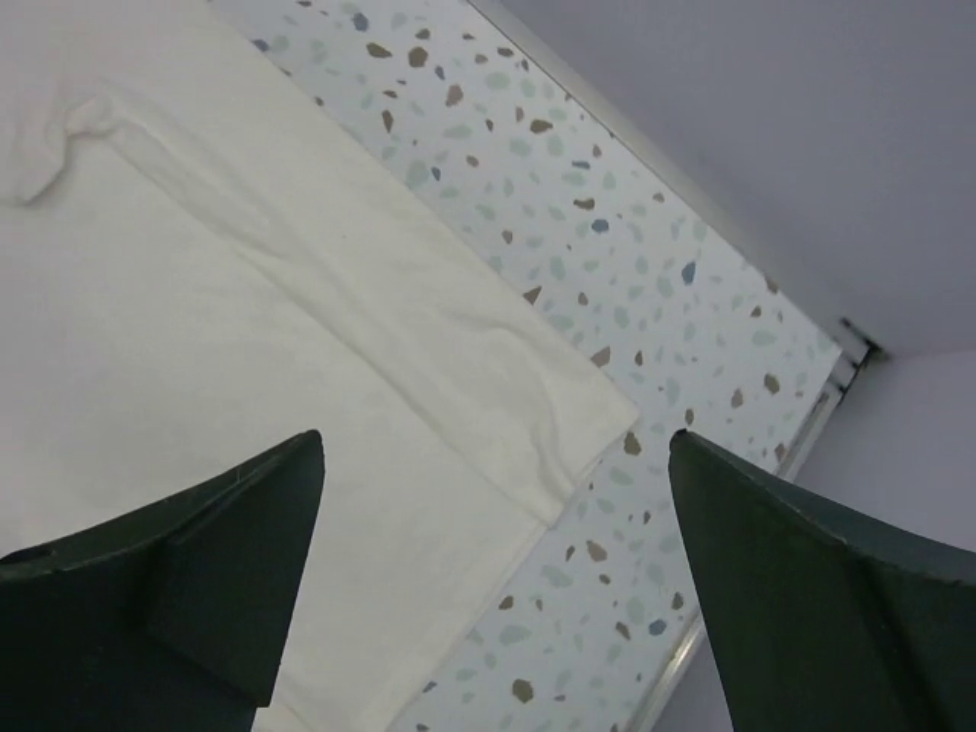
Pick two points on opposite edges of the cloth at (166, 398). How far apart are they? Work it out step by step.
Actual size ≈ 33.2 cm
Opposite edges: (48, 538), (370, 159)
Size in pixels = √((370 − 48)² + (538 − 159)²) = 497 px
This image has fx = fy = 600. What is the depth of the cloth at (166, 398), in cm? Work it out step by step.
Distance from the camera = focal length × actual size ÷ size in pixels = 600 × 33.2 ÷ 497 = 40.1 cm
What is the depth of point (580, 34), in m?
0.481
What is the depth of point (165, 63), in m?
0.417
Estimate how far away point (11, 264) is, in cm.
37.9
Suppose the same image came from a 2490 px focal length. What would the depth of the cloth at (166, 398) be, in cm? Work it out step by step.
Distance from the camera = focal length × actual size ÷ size in pixels = 2490 × 33.2 ÷ 497 = 166.3 cm
